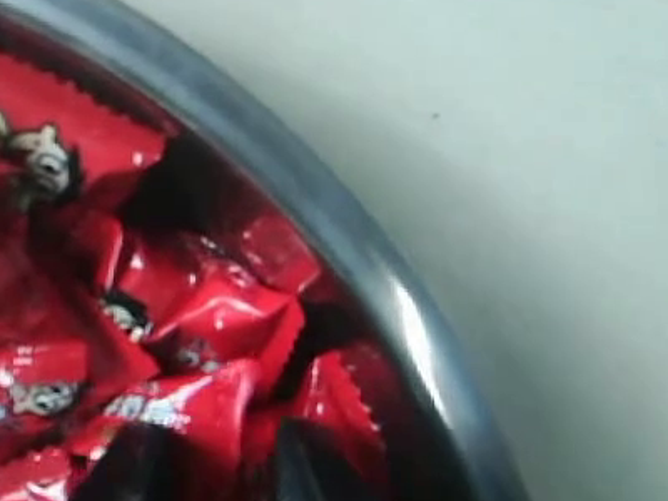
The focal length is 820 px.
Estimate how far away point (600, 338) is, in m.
0.14
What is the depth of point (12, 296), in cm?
11.3
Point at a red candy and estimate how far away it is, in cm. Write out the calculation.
Pixel: (77, 149)
Opposite edges: (23, 171), (73, 83)
Apparent span = √((73 − 23)² + (171 − 83)²) = 101 px
True span ≈ 1.5 cm
Depth = focal length × true span / apparent span = 820 × 1.5 / 101 = 12.2 cm
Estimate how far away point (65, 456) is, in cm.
12.7
